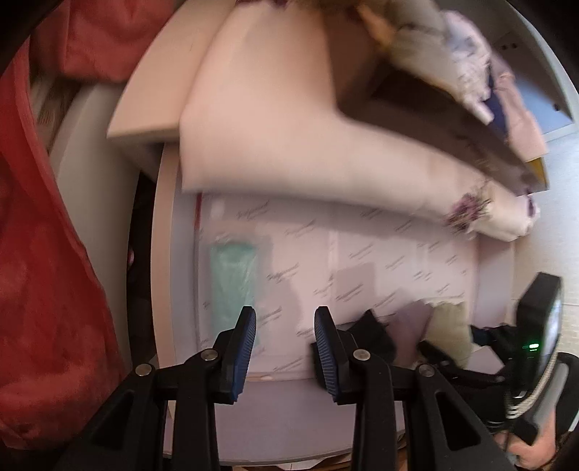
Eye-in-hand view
### How far into the scene is the surface at <165, 375>, counting from the camera?
(A) 112 mm (B) 64 mm
B

### How far into the scene is the surface at <203, 367>, counting from the camera?
(A) 224 mm (B) 122 mm (C) 36 mm (D) 66 mm
D

### How far into the scene is the surface at <318, 376>, counting from the camera?
(A) 177 mm (B) 265 mm (C) 399 mm
B

### How far into the scene is the surface at <440, 261>, counting from the camera?
(A) 335 mm (B) 483 mm
A

### How far into the scene is the surface at <176, 145>, counting from the camera?
(A) 100 mm (B) 164 mm
B

### How far into the scene is the surface at <360, 255>, counting from the camera?
(A) 859 mm (B) 1461 mm (C) 297 mm (D) 505 mm
C

